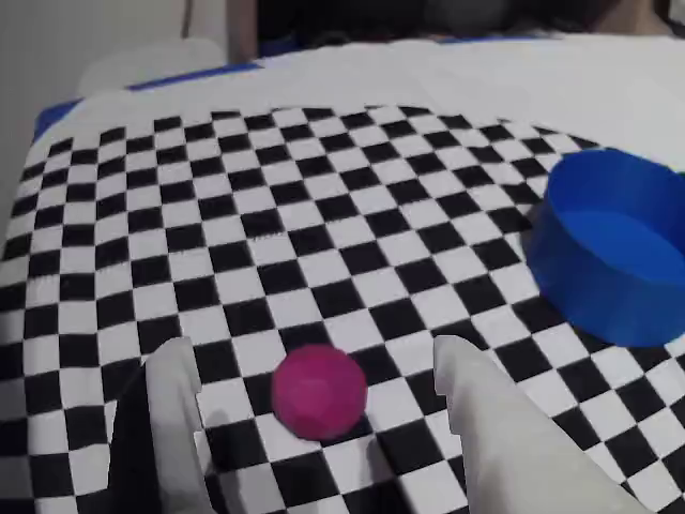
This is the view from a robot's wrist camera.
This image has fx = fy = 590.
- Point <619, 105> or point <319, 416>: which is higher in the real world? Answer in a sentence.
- Point <319, 416> is higher.
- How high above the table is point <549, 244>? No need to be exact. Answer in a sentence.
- It's 1 inch up.
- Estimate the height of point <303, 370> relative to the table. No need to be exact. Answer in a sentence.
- It's 1 inch up.
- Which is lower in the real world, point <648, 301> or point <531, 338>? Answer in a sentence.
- Point <531, 338> is lower.
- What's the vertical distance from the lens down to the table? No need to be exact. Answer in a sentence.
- It's 8 inches up.
